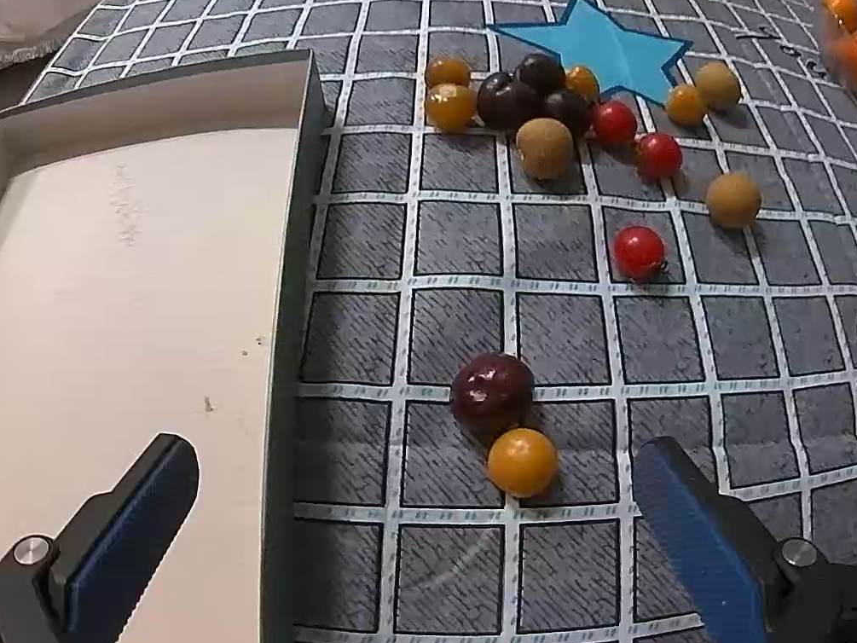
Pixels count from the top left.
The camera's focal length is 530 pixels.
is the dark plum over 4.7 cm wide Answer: no
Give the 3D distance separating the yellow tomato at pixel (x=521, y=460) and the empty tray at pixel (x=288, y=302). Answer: 8.9 cm
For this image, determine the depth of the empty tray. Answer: 16.9 cm
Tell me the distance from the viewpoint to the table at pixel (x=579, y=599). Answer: 14.1 cm
